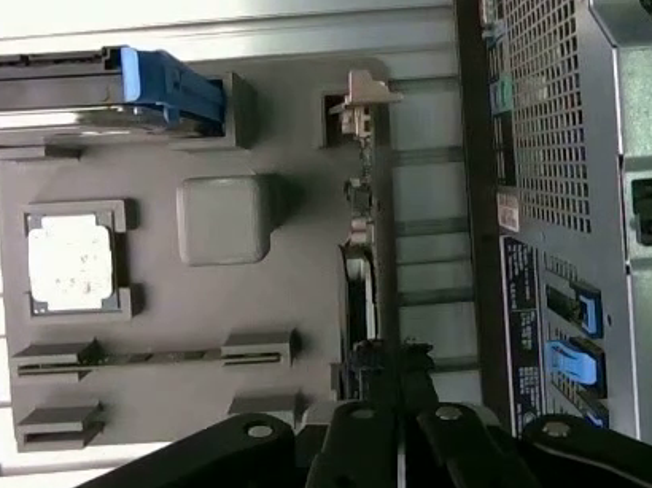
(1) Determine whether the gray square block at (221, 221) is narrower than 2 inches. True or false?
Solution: true
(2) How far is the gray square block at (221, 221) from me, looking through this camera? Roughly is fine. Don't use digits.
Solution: eight inches
